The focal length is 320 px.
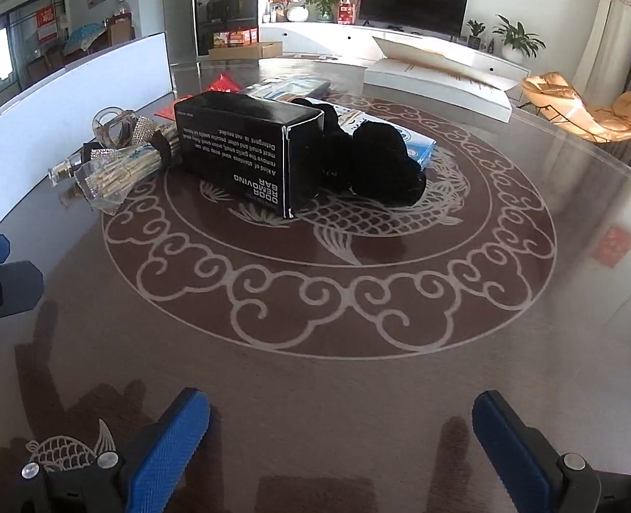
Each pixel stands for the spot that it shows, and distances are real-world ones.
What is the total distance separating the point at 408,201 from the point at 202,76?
476 millimetres

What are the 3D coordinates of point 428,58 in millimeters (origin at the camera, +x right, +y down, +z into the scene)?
(162, -310, 399)

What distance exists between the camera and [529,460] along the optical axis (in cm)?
5.7

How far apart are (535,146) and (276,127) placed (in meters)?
0.336

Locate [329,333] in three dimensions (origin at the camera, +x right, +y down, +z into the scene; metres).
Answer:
(0.006, 0.033, 0.136)

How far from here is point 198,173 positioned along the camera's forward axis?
0.214m

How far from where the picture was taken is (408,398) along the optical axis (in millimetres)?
115

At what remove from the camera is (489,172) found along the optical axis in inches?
9.58

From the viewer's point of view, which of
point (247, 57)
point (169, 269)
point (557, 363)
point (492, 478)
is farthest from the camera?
point (247, 57)

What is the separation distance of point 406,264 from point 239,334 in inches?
3.62

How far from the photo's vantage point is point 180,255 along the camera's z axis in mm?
169

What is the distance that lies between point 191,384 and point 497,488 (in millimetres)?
133

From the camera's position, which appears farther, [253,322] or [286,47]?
[286,47]

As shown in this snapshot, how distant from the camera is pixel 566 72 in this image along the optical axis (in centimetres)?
169.1

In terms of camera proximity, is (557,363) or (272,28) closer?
(557,363)

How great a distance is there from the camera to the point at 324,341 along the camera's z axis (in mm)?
134

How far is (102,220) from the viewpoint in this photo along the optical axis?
0.641 ft

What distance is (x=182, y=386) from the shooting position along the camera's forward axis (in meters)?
0.118

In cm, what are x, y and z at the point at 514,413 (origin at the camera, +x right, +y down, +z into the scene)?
(6.3, 4.8, 7.8)

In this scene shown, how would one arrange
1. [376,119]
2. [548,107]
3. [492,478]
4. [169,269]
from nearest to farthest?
1. [492,478]
2. [169,269]
3. [376,119]
4. [548,107]

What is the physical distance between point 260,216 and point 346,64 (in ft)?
1.480

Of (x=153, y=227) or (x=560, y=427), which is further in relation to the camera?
(x=153, y=227)

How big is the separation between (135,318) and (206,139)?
4.59 inches
